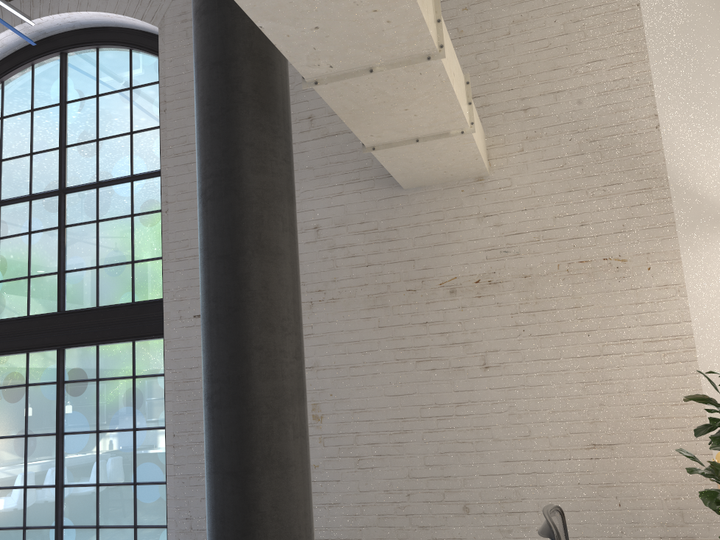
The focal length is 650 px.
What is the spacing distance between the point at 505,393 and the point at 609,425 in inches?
25.2

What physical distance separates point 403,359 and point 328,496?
3.46ft

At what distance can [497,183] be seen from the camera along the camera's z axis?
4.35 m

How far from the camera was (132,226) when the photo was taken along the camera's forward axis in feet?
18.3

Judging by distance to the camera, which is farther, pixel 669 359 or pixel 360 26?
pixel 669 359

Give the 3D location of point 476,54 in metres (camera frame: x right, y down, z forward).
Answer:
(0.81, -1.49, 4.54)

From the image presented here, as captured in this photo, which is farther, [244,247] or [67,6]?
[67,6]

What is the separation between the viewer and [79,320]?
18.2 feet

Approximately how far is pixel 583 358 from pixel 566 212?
0.93 m

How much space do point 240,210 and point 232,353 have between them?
72 cm

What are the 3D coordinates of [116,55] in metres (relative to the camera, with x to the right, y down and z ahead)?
(-2.20, -1.94, 5.94)

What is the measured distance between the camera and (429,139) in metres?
3.62

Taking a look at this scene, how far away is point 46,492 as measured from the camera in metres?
5.45

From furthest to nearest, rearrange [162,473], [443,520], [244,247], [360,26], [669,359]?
[162,473], [443,520], [669,359], [244,247], [360,26]

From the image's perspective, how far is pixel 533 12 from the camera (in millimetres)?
4457

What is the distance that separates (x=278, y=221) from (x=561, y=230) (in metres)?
1.89

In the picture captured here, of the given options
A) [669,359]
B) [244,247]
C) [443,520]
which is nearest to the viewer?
[244,247]

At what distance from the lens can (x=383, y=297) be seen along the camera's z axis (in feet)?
14.7

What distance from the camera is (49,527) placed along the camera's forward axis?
17.6 ft

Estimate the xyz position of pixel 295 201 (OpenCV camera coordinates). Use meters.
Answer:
(-0.35, -0.37, 3.55)

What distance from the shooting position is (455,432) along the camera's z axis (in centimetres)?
418

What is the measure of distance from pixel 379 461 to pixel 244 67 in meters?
2.59

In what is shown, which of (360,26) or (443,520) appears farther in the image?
(443,520)
